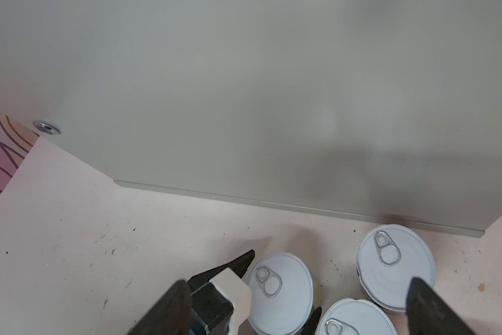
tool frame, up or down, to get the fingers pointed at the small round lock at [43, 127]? down
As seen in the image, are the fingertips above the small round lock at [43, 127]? no
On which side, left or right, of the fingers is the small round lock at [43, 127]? left
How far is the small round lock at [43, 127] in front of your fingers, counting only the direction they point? 9.4 in
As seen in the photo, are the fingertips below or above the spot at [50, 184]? below
